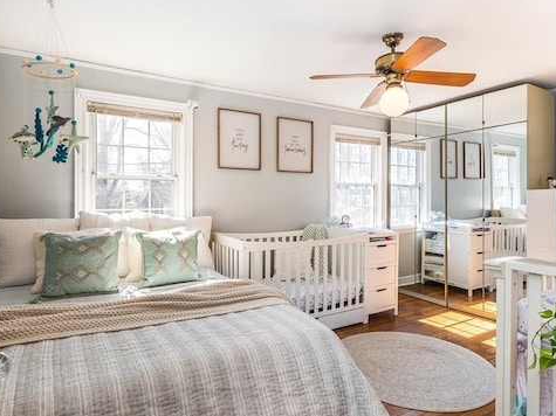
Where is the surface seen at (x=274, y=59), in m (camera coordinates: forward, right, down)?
(2.86, -0.03, -1.20)

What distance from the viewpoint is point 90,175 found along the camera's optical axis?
9.96 feet

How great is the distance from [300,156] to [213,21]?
200 centimetres

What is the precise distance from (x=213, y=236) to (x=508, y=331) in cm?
246

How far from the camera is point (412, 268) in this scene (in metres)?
4.67

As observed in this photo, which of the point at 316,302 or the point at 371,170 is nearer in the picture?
the point at 316,302

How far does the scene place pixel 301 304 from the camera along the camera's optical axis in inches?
121

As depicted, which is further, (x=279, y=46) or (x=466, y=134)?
(x=466, y=134)

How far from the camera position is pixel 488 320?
3.51 meters

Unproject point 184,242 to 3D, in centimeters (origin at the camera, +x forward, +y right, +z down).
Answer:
(259, -67, 25)

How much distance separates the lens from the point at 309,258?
315 centimetres

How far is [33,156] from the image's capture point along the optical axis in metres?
2.49

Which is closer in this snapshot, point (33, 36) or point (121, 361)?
point (121, 361)

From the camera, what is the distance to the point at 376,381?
7.66 ft

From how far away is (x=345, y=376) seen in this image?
155 cm

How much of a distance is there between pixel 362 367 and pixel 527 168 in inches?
97.0

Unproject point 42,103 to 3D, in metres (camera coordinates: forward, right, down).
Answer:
(2.80, -1.81, -0.81)

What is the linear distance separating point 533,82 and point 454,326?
2.46 metres

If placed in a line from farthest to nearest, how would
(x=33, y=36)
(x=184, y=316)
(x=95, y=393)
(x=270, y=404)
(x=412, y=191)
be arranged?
(x=412, y=191), (x=33, y=36), (x=184, y=316), (x=270, y=404), (x=95, y=393)

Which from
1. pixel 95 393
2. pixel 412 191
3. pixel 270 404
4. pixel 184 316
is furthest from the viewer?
pixel 412 191

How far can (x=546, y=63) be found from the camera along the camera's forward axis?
292cm

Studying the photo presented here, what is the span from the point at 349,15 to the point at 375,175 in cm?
271

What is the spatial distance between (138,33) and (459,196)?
11.4 feet
